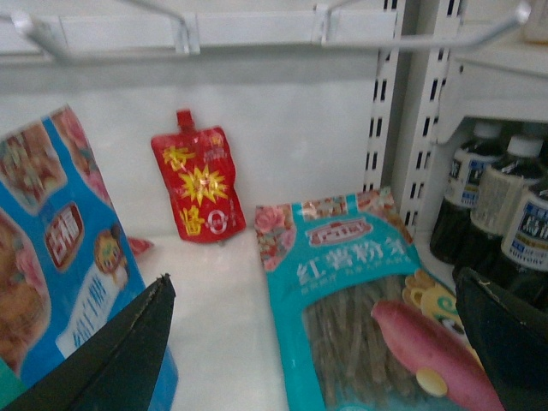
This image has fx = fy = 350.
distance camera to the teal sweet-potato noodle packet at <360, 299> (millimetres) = 320
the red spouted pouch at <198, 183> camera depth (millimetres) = 448
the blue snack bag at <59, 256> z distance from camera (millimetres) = 184
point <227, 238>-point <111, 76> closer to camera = point <111, 76>
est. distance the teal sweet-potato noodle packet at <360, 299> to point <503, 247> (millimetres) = 183
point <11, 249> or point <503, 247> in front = point <11, 249>
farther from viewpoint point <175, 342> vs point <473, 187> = point <473, 187>
